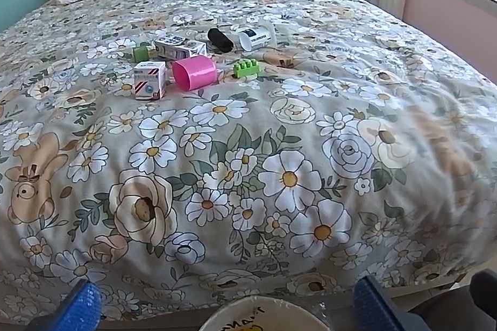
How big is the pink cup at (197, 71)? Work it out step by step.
Real size ≈ 7.7 cm
Edge pixels: (173, 78), (216, 67)
Size in the image = √((216 - 173)² + (78 - 67)²) = 44 px
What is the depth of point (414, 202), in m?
0.391
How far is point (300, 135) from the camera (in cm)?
42.0
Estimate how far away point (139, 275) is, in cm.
41.9
